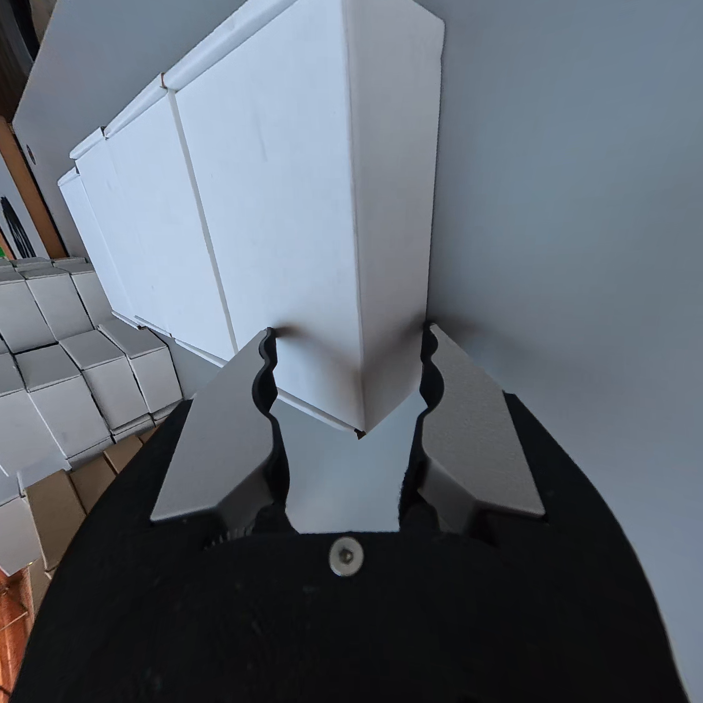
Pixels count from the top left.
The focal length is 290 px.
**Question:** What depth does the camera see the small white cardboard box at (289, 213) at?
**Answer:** about 0.115 meters

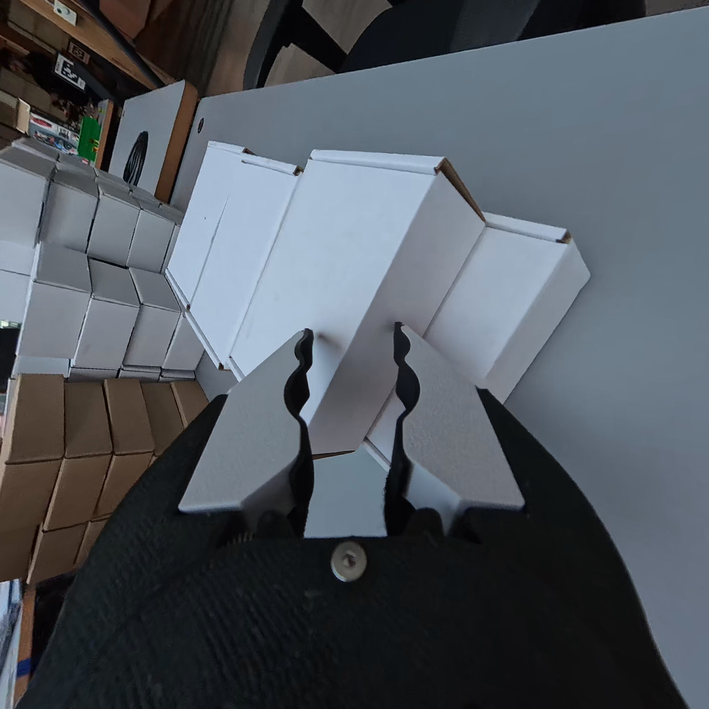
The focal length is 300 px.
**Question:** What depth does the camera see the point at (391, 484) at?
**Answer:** about 0.233 meters

